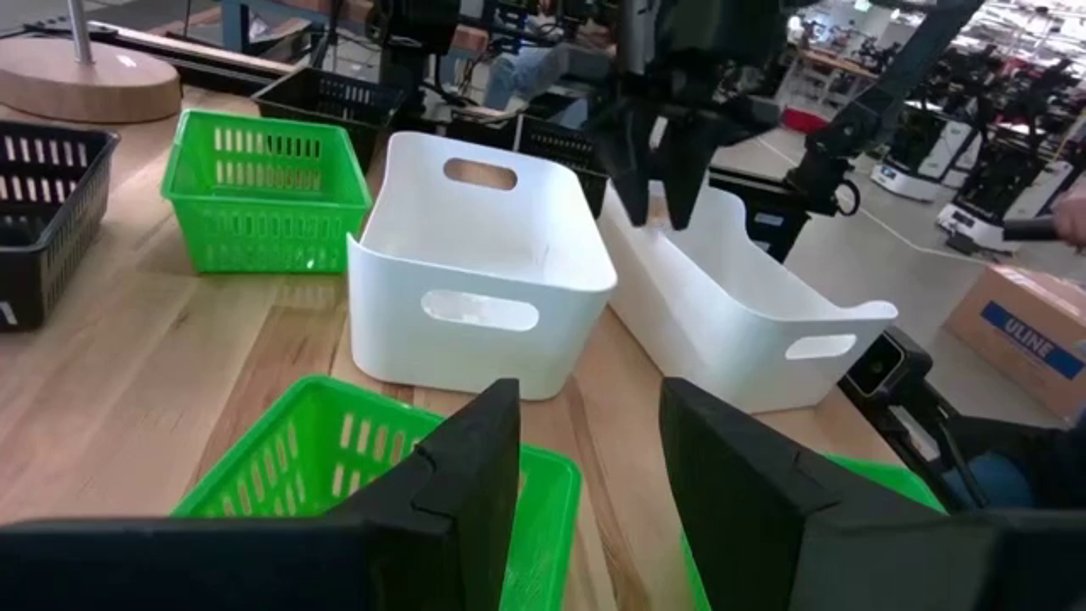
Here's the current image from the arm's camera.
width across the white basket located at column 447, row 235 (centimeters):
12.5
